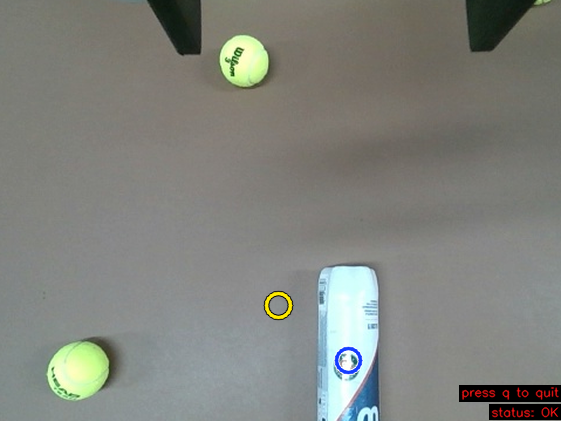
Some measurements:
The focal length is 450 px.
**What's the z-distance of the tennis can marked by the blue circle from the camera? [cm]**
51.0 cm

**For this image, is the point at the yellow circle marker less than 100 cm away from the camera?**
yes

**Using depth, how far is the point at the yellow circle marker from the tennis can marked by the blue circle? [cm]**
12.6 cm

